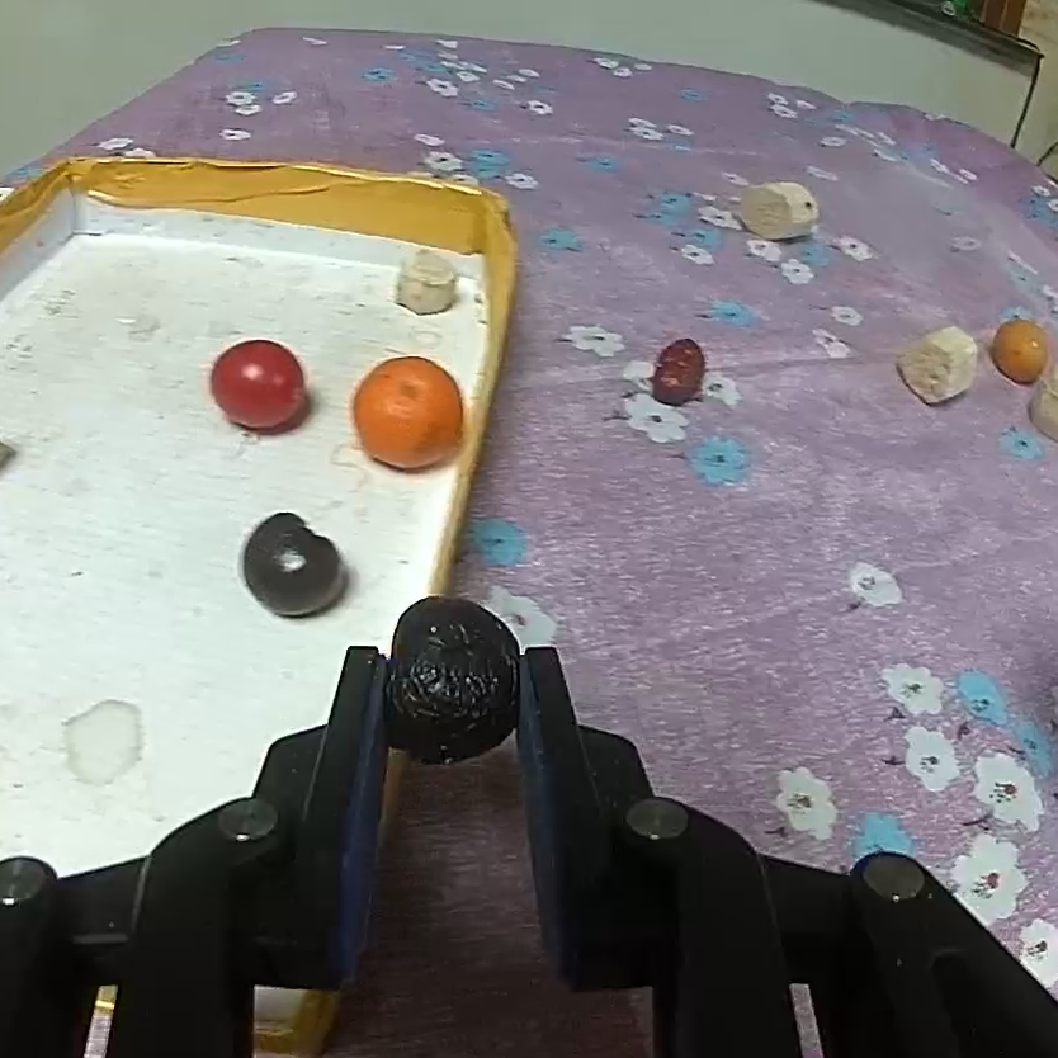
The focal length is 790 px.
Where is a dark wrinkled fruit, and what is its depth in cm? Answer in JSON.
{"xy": [454, 679], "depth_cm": 11.0}
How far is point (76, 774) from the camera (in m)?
0.16
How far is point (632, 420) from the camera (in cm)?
27.2
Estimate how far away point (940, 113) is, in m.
1.13
